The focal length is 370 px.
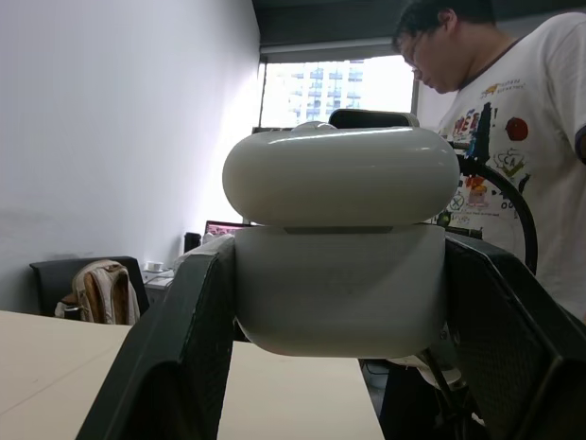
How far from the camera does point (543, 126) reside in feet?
2.079

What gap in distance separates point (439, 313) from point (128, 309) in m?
1.333

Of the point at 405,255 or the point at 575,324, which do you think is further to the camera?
the point at 405,255

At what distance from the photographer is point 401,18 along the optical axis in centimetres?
83.2

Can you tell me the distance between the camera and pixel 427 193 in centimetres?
8.0

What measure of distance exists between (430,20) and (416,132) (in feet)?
2.837

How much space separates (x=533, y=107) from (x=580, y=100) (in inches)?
3.17

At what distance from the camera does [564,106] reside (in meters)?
0.595

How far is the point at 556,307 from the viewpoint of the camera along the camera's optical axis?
0.204 ft

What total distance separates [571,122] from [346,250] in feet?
2.204

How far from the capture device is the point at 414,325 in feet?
0.276

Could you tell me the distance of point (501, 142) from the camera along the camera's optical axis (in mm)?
675

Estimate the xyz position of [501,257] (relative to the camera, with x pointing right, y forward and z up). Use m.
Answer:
(0.042, 0.075, -0.008)

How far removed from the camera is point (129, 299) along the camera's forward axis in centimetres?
125.9

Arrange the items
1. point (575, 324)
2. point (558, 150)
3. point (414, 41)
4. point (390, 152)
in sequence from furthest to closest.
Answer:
point (414, 41) > point (558, 150) > point (390, 152) > point (575, 324)

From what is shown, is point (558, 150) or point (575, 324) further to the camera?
point (558, 150)

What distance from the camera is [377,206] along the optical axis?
8.1 cm

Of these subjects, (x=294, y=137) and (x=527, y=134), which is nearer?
(x=294, y=137)

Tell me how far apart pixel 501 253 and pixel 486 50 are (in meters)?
0.865

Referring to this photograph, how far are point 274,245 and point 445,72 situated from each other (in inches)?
34.15

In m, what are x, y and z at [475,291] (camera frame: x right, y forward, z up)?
(0.038, 0.076, -0.015)

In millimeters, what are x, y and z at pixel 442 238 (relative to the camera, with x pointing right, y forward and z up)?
(36, 89, -5)

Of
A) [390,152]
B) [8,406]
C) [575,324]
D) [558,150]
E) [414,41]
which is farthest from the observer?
[414,41]
